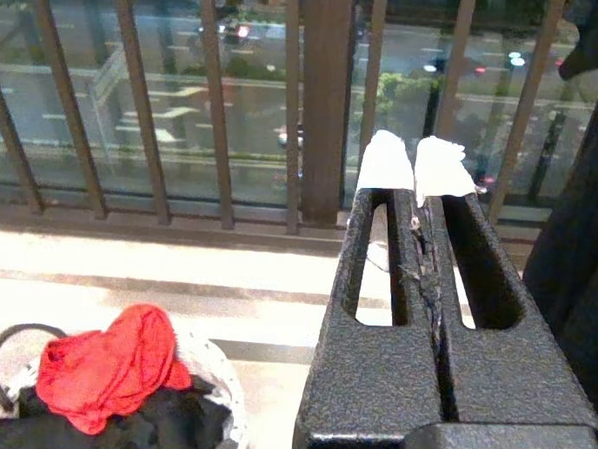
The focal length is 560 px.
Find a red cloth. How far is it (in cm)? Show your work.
Position in the image: (103, 367)
Edge pixels: (92, 332), (128, 413)
Apparent size = √((128 − 92)² + (413 − 332)²) = 89 px
Real size ≈ 13.8 cm
Depth = focal length × real size / apparent size = 560 × 13.8 / 89 = 86.8 cm
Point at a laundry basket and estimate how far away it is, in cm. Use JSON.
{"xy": [200, 354], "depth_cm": 90.1}
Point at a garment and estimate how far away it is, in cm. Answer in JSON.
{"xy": [157, 441], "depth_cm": 79.9}
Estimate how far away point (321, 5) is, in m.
0.850
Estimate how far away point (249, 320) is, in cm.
120.0
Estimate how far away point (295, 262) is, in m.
1.137
